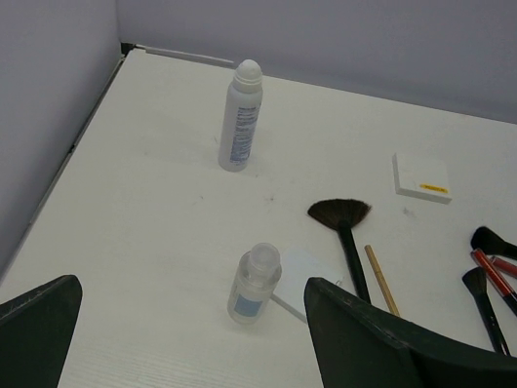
Operator: how far in front of the tool tip is the black fan brush at (338, 213), along the approach
No need to be exact. Spell it out.
Robot: Two hundred sixty-four millimetres
Operator: Which way is the small bottle at (244, 97), left or right of the gripper jaws?
Robot: Right
Operator: Which way should I jog the tool to line it up with the tan pencil at (389, 299), left or right?
Robot: Right
